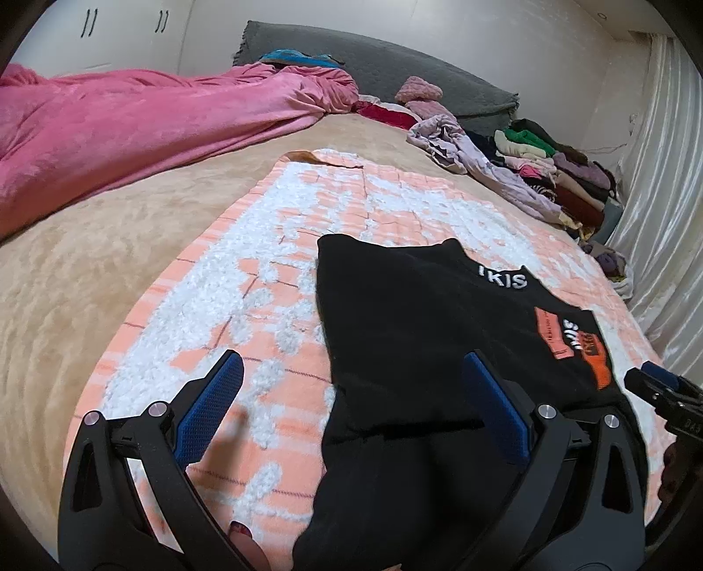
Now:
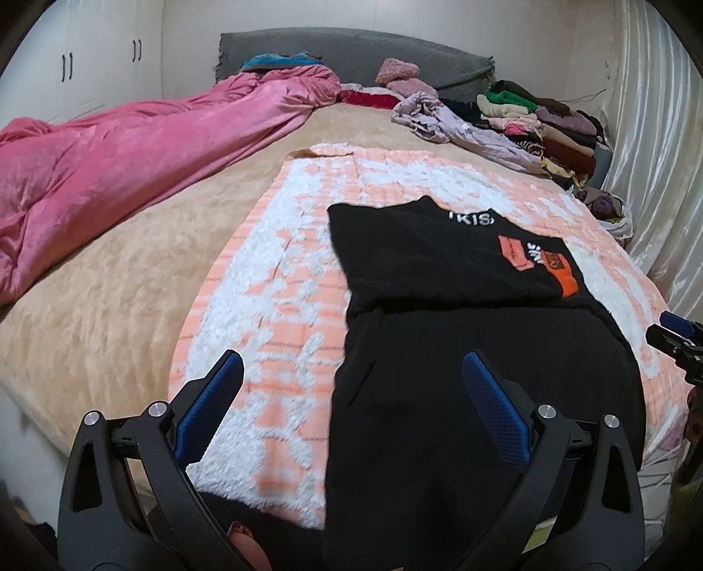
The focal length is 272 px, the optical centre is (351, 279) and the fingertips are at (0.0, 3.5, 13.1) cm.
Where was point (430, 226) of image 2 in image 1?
[462, 289]
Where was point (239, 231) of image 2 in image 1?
[189, 251]
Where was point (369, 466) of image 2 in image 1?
out of view
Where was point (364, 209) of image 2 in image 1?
[374, 250]
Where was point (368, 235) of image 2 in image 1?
[374, 295]
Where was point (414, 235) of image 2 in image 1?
[442, 301]
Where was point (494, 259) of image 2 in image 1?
[531, 343]
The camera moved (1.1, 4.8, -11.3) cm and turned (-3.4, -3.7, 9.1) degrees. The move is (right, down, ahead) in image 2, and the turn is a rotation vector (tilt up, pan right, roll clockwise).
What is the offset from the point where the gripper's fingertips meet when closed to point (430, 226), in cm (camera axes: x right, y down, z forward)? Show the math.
Same point in image 1: (462, 289)
Lens distortion: small
Without the rotation = (462, 289) rotated by (3.4, 3.7, -9.1) degrees = (482, 253)
Shift in x = 482 − 430 = 52 px
Pixels from centre = 482 − 351 = 131 px
Depth = (focal length × move right − pixels from centre × move ahead) / shift = (272 × 1.1 − 131 × (-11.3)) / 52 = (299.2 − (-1480.3)) / 52 = 1779.5 / 52 = 34.2 cm
Right of the camera ≈ 10.4 cm
Down from the camera ≈ -7.0 cm
Offset = (right, down, depth) − fingertips = (10.4, -7.0, 34.2) − (0.0, 3.5, 13.1) = (10.4, -10.5, 21.1) cm
Between the fingers? no
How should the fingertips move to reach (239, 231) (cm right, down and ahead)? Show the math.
Same point in image 1: (189, 251)
Lens distortion: too large to triangulate
Depth ≈ 33.4 cm
Right of the camera ≈ -14.8 cm
Down from the camera ≈ -6.4 cm
Offset = (right, down, depth) − fingertips = (-14.8, -6.4, 33.4) − (0.0, 3.5, 13.1) = (-14.8, -9.9, 20.3) cm
Between the fingers? no
